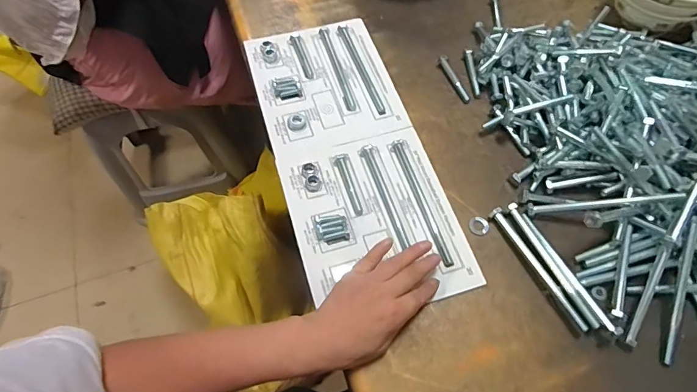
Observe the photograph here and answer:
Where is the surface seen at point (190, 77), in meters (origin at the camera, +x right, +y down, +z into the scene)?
(-0.326, -0.245, 0.863)

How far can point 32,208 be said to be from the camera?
4.657 feet

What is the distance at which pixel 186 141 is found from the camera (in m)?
1.530

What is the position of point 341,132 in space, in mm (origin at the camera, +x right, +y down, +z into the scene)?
(-9, -86, 563)

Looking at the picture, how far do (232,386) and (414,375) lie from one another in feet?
0.593

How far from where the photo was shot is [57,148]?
1473 millimetres

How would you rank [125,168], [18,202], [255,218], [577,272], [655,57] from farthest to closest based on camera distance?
[18,202] → [125,168] → [255,218] → [655,57] → [577,272]

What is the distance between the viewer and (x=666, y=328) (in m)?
0.437

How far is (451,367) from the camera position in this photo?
0.431m

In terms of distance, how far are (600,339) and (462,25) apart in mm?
486

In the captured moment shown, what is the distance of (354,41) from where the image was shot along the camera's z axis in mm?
640

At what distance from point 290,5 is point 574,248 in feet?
1.849

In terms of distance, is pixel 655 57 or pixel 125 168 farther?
pixel 125 168

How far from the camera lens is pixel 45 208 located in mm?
1413

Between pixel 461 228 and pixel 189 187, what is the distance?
953 millimetres

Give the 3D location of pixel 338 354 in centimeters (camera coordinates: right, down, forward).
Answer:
(-0.9, 14.6, 38.6)

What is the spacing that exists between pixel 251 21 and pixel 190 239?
0.519 meters

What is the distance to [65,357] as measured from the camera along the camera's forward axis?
11.31 inches

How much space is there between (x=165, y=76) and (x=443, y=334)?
0.730 metres

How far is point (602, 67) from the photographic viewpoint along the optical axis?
21.23 inches

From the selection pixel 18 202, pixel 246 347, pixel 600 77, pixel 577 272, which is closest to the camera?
pixel 246 347

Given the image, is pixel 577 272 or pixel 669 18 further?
pixel 669 18

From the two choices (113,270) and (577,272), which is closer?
(577,272)
